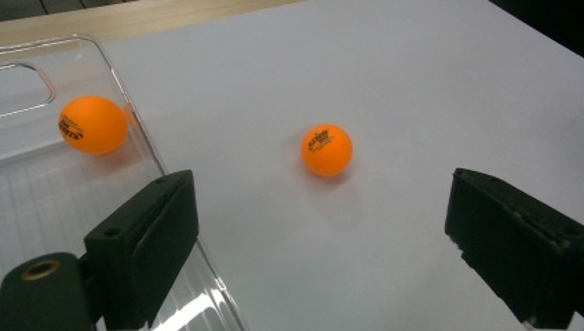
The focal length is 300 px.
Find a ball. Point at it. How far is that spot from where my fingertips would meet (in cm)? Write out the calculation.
Where the fingertips would meet: pixel (317, 185), depth: about 11.4 cm
Ball: pixel (327, 149), depth: about 21.6 cm
Forward = object depth - fingertip depth = 21.6 - 11.4 = 10.2 cm
Right of the fingertips: about 1.5 cm
Down from the fingertips: about -1.9 cm
Distance = sqrt(forward^2 + right^2 + down^2) = sqrt(10.2^2 + 1.5^2 + (-1.9)^2) = 10.5 cm
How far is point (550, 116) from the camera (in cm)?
33.5
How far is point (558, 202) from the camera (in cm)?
26.7
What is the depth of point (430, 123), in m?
0.300
